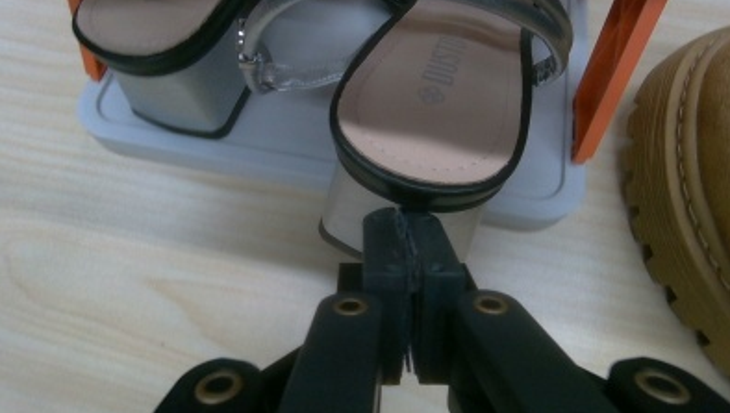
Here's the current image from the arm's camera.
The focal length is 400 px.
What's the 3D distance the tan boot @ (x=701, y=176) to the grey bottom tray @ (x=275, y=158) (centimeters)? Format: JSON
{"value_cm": 16.7}
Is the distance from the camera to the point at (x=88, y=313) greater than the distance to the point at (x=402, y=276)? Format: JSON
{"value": true}
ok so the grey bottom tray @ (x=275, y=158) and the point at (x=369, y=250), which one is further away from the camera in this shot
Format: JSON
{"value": "grey bottom tray @ (x=275, y=158)"}
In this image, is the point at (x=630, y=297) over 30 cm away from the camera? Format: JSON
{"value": false}
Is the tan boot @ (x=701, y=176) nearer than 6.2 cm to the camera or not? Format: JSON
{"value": false}
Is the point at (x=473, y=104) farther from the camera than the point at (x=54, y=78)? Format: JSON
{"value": false}
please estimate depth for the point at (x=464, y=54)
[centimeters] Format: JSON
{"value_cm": 12.1}
